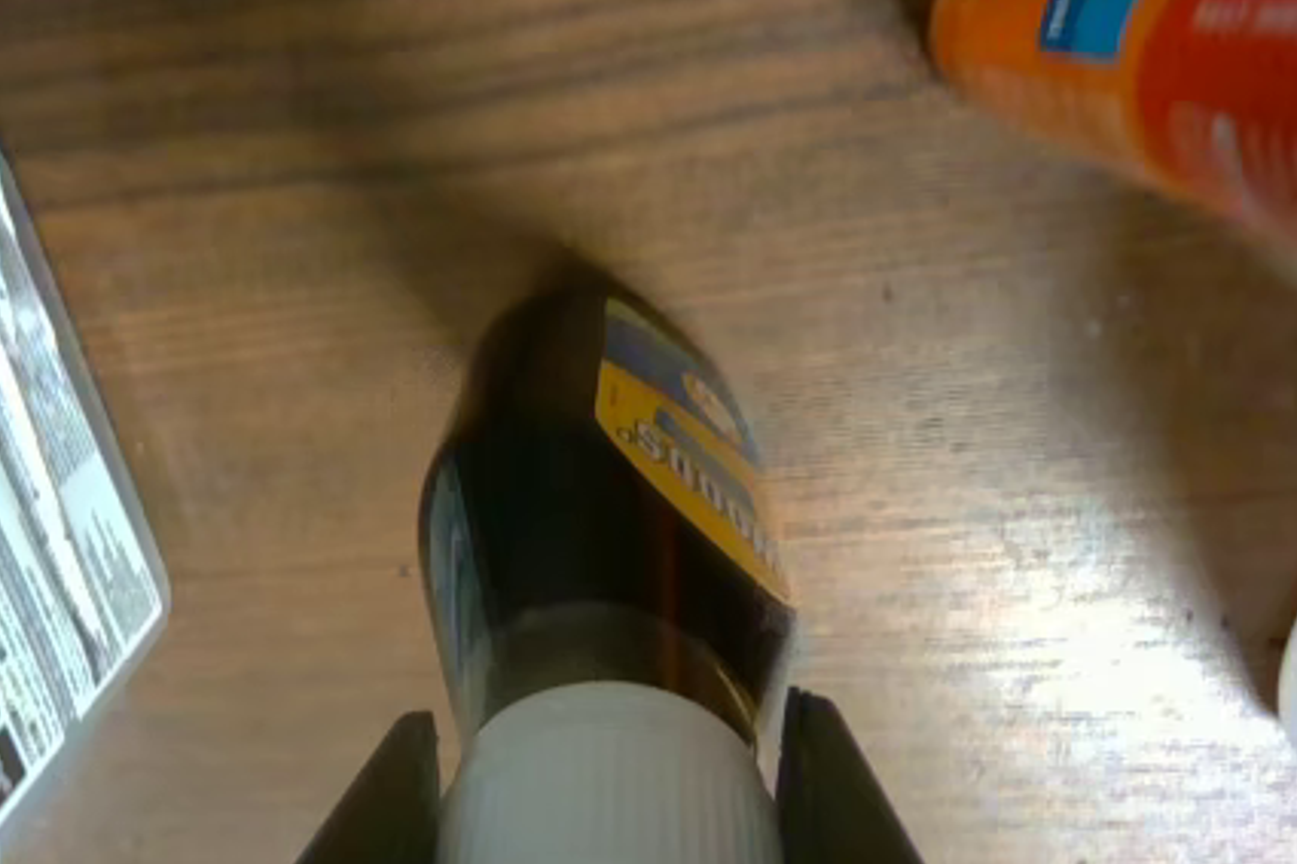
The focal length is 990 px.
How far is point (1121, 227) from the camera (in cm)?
15.1
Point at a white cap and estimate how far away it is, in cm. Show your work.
Pixel: (608, 847)
Opposite edges: (444, 818), (773, 818)
Size in the image = 773 − 444 = 329 px
True size ≈ 2.4 cm
Distance = focal length × true size / size in the image = 990 × 2.4 / 329 = 7.2 cm
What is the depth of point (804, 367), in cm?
16.7
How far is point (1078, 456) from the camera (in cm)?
16.7
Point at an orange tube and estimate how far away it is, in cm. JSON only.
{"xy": [1252, 29], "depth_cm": 6.9}
